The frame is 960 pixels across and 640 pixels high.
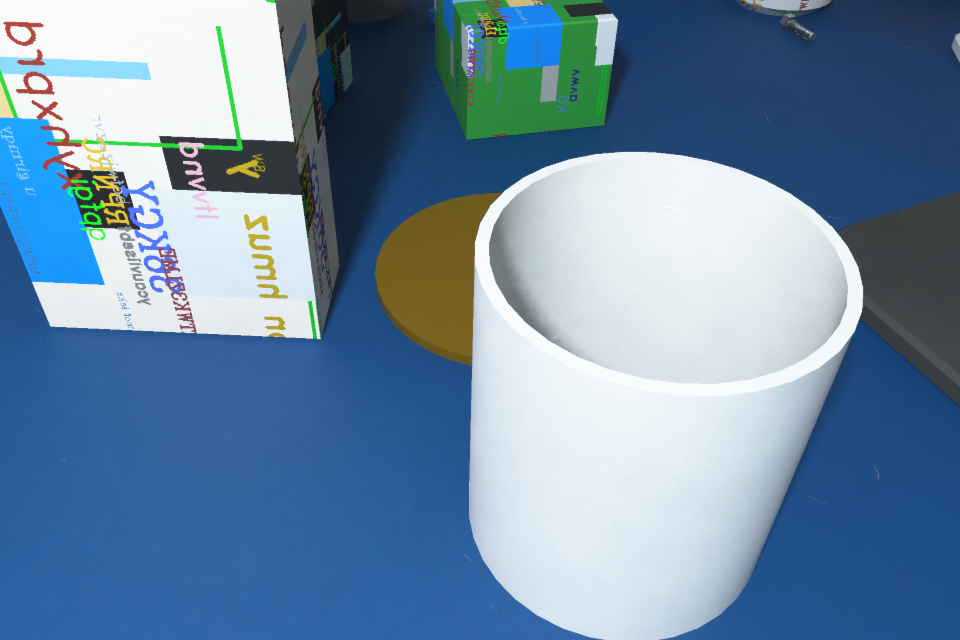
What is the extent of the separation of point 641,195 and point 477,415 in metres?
0.070

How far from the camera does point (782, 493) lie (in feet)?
0.677

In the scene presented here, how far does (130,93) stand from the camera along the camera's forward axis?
0.241 meters

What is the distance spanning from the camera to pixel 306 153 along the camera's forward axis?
26.6 centimetres

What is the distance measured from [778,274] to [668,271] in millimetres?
32

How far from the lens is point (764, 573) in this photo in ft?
0.787

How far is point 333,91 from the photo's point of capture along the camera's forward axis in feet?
1.348

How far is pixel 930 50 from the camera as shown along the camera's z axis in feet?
1.552

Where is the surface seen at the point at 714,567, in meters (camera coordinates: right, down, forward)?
(0.054, 0.057, 0.207)

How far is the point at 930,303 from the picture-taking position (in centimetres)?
30.8

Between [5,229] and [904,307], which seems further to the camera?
[5,229]

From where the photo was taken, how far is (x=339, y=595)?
232 mm

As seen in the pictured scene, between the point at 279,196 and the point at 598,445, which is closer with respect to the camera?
the point at 598,445

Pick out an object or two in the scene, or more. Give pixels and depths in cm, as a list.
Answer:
- bolt (796, 27): 47.8 cm
- box (525, 64): 37.7 cm

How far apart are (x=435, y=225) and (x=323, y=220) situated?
5.9 centimetres

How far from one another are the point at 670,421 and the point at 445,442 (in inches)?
4.50

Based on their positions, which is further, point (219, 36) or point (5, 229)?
point (5, 229)

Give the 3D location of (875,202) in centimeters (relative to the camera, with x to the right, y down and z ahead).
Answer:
(16.3, -4.8, 36.9)
